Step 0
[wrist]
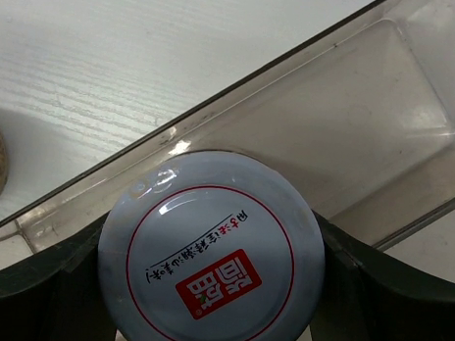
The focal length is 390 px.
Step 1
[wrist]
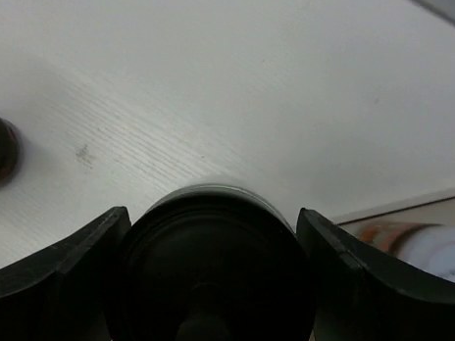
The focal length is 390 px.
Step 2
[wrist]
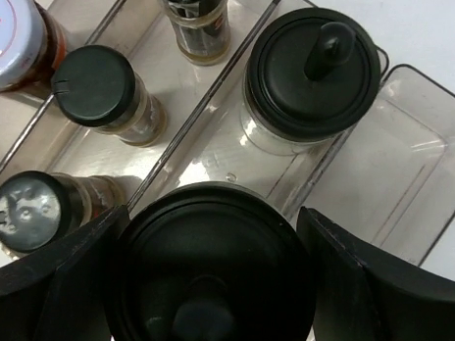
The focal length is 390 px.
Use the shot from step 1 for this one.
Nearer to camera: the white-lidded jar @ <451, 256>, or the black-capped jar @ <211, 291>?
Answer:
the black-capped jar
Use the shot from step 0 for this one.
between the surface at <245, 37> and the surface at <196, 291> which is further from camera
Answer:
the surface at <245, 37>
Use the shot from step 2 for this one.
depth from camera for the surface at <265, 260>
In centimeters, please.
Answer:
10.5 cm
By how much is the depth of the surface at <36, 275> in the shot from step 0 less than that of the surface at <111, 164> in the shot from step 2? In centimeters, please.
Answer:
20.5 cm
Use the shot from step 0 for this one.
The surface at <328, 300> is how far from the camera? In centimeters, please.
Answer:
10.6 cm
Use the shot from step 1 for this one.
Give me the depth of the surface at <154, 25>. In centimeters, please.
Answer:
31.9 cm
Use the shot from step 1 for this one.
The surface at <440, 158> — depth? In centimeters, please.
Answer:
31.5 cm
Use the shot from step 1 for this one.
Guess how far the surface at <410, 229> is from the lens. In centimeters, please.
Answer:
23.2 cm
